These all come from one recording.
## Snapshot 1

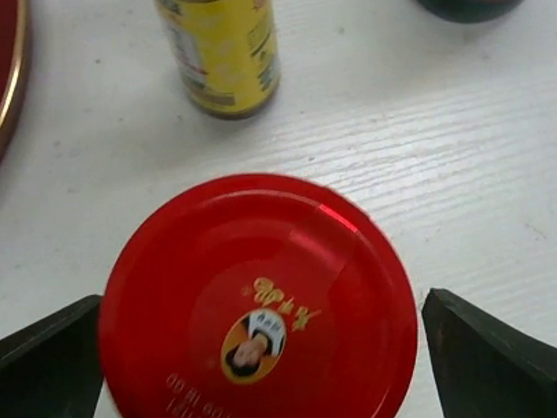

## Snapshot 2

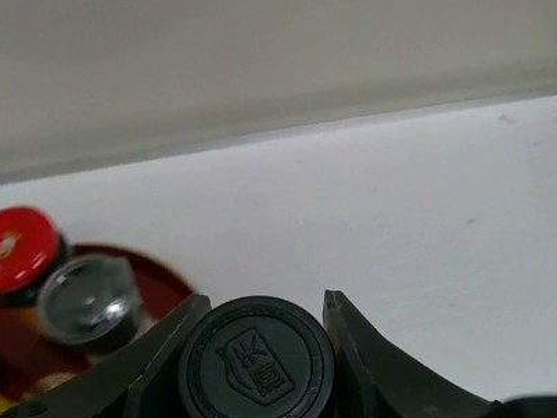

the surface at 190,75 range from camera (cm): 53.7
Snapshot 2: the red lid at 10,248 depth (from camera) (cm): 36.3
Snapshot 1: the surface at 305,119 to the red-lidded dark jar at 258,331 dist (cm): 16.2
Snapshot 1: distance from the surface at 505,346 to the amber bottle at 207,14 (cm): 12.4
